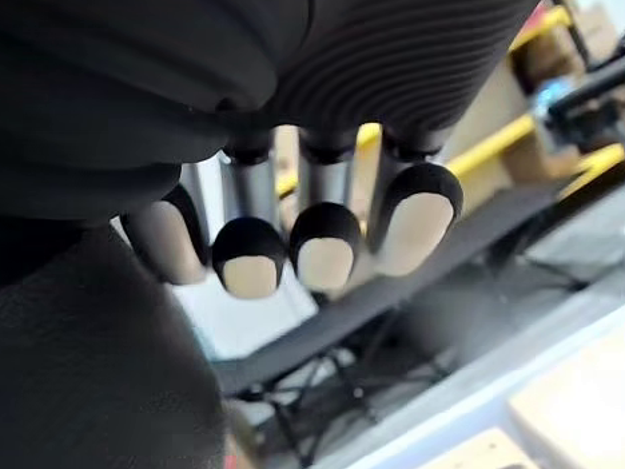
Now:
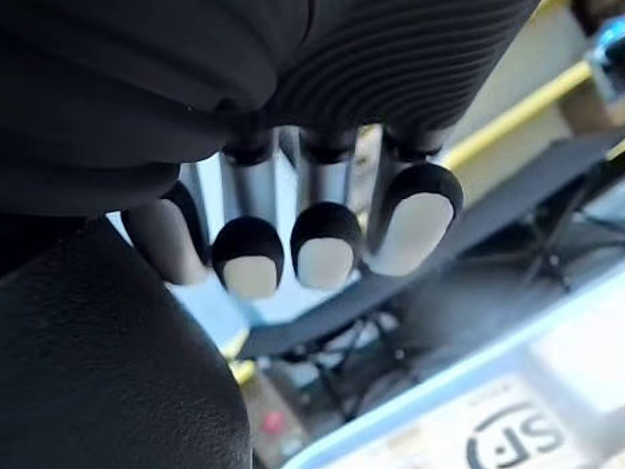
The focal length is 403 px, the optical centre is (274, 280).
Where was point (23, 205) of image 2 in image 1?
on the gripper
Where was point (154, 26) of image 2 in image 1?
on the gripper
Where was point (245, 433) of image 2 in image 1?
on the gripper
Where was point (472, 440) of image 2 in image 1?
out of view
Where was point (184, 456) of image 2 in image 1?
on the gripper
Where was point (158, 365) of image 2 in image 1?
on the gripper
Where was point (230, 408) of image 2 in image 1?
on the gripper
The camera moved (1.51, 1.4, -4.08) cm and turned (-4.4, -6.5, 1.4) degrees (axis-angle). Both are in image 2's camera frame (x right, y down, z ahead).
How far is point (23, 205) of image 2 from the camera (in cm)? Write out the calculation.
In image 1: it moves with the camera, so can't triangulate
Estimated depth ≈ 6.0 cm
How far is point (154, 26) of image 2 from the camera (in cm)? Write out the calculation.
In image 1: it moves with the camera, so can't triangulate
Estimated depth ≈ 4.7 cm
